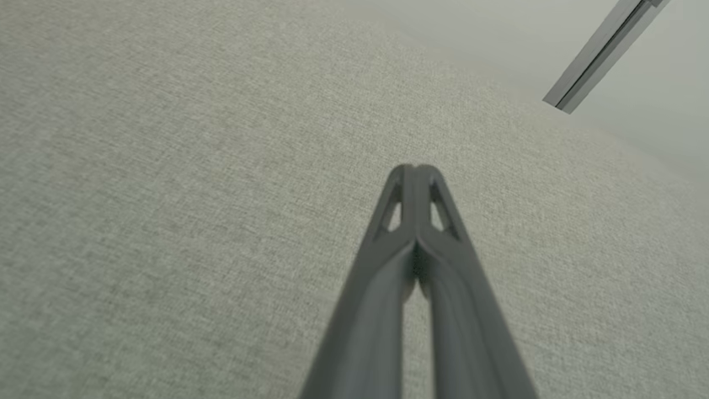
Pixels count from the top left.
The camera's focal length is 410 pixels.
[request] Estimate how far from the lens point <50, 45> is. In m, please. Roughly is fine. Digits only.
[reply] 0.23
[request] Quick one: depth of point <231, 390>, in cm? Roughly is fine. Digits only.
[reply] 16
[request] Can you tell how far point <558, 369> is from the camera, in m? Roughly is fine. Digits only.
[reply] 0.19
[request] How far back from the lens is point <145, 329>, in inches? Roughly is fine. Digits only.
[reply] 6
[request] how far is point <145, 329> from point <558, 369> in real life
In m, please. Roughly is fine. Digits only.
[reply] 0.18
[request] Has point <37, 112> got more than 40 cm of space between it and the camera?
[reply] No.
